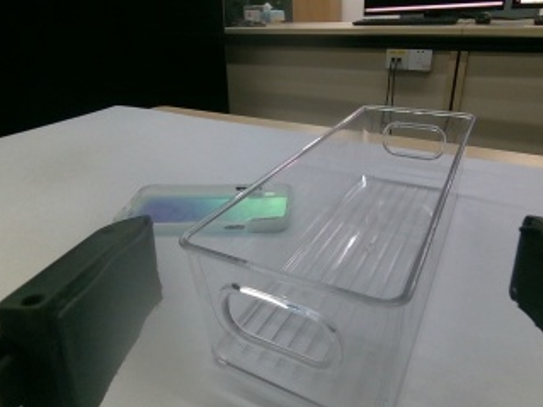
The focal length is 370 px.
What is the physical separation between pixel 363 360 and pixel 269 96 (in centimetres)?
170.7

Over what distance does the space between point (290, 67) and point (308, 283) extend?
1.625 meters

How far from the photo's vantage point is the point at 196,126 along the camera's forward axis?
56.4 cm

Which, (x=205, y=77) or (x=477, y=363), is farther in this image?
(x=205, y=77)

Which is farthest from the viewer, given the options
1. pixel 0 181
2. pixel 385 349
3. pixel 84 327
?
pixel 0 181

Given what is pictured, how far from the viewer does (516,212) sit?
0.960 feet

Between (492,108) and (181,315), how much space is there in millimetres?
1458

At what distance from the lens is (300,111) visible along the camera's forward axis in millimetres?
1699

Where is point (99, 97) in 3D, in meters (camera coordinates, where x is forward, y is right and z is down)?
(1.086, -0.486, -0.300)

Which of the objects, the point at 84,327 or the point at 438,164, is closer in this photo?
the point at 84,327

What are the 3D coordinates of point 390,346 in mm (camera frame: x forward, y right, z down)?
(125, 41, 50)

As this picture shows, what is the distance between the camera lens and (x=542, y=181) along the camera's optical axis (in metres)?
0.337

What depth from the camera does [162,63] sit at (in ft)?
4.122

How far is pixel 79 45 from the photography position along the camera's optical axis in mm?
1007

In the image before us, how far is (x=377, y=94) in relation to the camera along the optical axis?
1.489 metres

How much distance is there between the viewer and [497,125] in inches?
52.32

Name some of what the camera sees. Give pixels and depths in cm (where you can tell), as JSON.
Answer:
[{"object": "bin", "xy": [339, 247], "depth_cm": 26.9}, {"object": "phone", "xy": [206, 206]}]

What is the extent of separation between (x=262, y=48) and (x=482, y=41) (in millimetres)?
886
